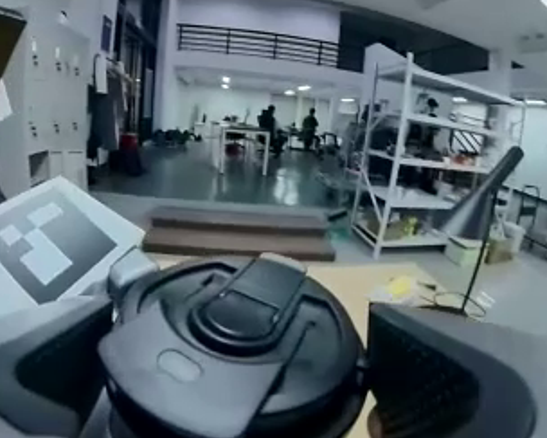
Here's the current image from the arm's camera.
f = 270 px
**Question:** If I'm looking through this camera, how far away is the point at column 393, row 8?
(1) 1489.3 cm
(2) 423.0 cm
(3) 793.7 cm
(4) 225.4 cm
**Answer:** 4

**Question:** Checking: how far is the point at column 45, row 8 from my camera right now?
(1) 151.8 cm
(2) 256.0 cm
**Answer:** 1

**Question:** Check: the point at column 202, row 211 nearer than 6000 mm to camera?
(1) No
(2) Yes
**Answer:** 2

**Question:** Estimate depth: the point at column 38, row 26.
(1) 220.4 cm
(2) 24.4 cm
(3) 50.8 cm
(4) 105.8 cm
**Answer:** 4

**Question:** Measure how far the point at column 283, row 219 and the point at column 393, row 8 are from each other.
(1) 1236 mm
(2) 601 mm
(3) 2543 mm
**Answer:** 3

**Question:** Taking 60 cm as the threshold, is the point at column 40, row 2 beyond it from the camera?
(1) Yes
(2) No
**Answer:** 1

